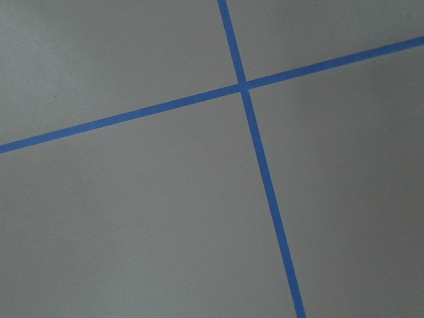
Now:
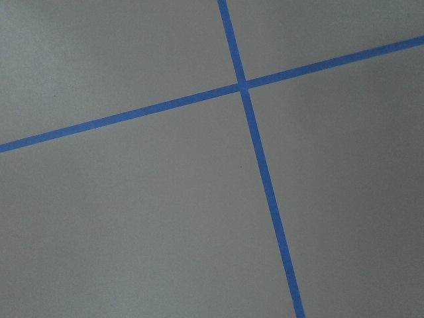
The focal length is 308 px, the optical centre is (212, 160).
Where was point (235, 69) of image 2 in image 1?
[236, 69]
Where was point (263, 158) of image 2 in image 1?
[263, 159]
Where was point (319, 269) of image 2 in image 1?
[320, 269]
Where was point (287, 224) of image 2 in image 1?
[287, 224]
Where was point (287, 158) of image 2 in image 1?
[288, 158]
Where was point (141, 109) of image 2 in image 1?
[142, 110]
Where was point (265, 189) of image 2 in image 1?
[266, 189]
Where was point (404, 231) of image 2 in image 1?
[404, 231]
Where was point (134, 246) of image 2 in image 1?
[135, 246]
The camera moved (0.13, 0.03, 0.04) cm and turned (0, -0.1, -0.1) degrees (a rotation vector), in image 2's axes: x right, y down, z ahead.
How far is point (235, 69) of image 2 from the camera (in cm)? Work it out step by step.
Match in image 1: (236, 69)
Lens distortion: small
Without the rotation = (236, 69) rotated by (0, 0.1, 0.1) degrees = (237, 69)
Parallax in x = 237 - 235 = 2 px, too small to triangulate
Depth by eye ≈ 36.7 cm
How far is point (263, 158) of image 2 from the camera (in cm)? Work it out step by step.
Match in image 1: (263, 159)
Lens distortion: small
Without the rotation = (263, 159) rotated by (0, 0.1, 0.1) degrees = (264, 159)
Parallax in x = 264 - 263 = 1 px, too small to triangulate
Depth by eye ≈ 36.0 cm
